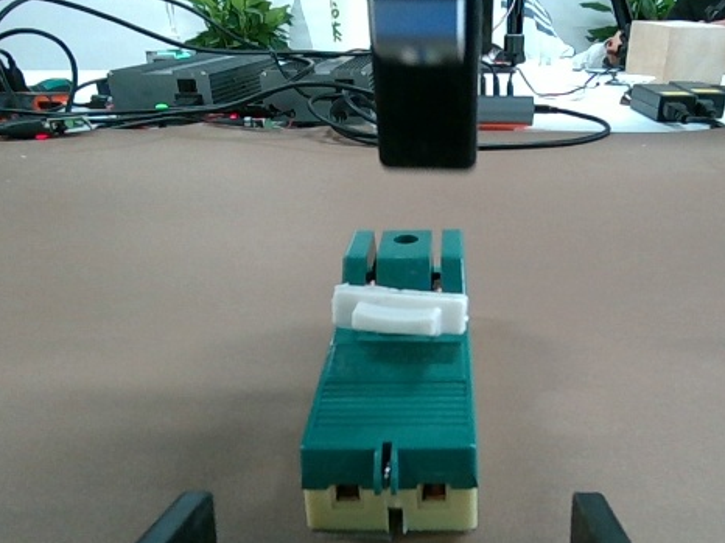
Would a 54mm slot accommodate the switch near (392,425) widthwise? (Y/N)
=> Y
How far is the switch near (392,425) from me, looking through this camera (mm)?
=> 150mm
